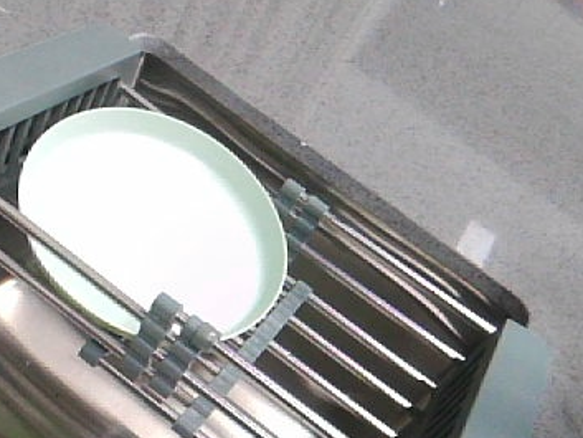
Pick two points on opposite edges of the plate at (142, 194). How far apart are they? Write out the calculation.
Actual span ≈ 18.5 cm
Edge pixels: (55, 126), (274, 298)
Apparent span = √((274 - 55)² + (298 - 126)²) = 278 px
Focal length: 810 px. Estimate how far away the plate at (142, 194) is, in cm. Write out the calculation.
Depth = focal length × actual span / apparent span = 810 × 18.5 / 278 = 53.9 cm
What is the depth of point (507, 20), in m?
0.99
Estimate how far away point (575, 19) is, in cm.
111.9
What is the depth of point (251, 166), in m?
0.63
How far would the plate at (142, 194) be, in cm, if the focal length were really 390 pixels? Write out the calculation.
Depth = focal length × actual span / apparent span = 390 × 18.5 / 278 = 26.0 cm
